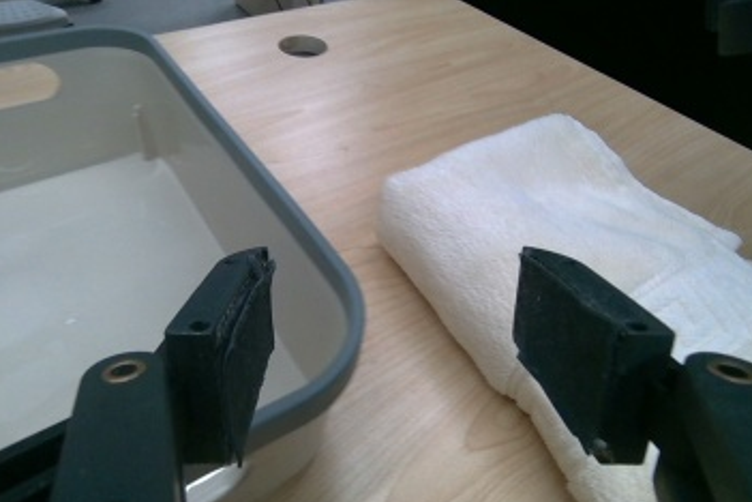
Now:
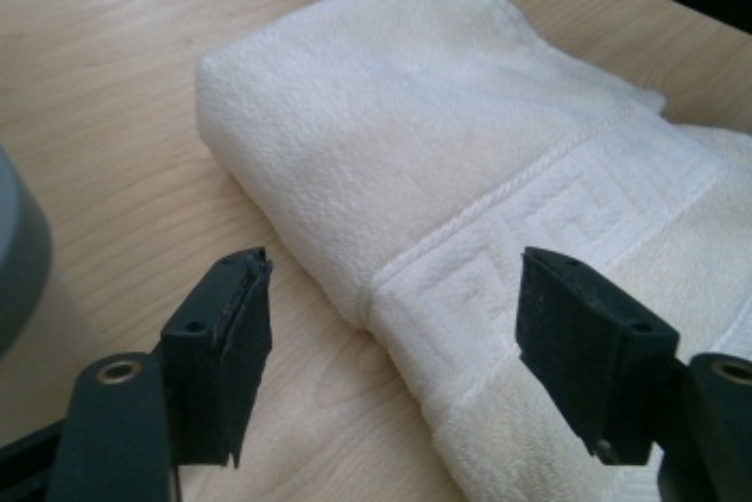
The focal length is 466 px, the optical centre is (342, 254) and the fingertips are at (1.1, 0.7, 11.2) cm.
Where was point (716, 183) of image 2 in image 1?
out of view
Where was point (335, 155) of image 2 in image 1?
[500, 265]
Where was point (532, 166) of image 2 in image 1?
[642, 287]
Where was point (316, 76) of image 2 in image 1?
[480, 204]
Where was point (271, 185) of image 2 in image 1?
[444, 280]
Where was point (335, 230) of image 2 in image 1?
[499, 319]
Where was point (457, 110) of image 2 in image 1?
[584, 239]
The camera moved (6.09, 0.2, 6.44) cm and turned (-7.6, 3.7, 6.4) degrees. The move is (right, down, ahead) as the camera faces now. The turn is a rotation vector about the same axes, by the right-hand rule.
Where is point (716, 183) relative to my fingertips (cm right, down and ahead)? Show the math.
Same point in image 1: out of view, so can't triangulate
Depth: about 18.2 cm
Right of the camera: about 14.8 cm
Down from the camera: about -2.8 cm
Offset = (right, down, depth) - fingertips = (14.8, -2.8, 18.2) - (1.1, 0.7, 11.2) = (13.7, -3.5, 7.0) cm
Between the fingers? no
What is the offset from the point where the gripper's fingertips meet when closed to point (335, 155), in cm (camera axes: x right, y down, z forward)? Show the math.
Same point in image 1: (500, 265)
Lens distortion: small
With the camera's turn undone = (500, 265) rotated by (7.6, -3.7, -6.4) degrees = (465, 188)
Parallax in x = 465 - 335 = 130 px
Pixels from centre = 465 - 342 = 123 px
Depth = (focal length * move right - pixels from centre * move ahead) / parallax = (466 * 6.09 - 123 * 6.44) / 130 = (2837.94 - 792.12) / 130 = 2045.82 / 130 = 15.7 cm
Right of the camera = (x - centre x) * depth / focal length = (335 - 342) * 15.7 / 466 = -0.2 cm
Down from the camera = (y - centre y) * depth / focal length = (155 - 254) * 15.7 / 466 = -3.3 cm
Offset = (right, down, depth) - fingertips = (-0.2, -3.3, 15.7) - (1.1, 0.7, 11.2) = (-1.3, -4.0, 4.5) cm
Between the fingers? no
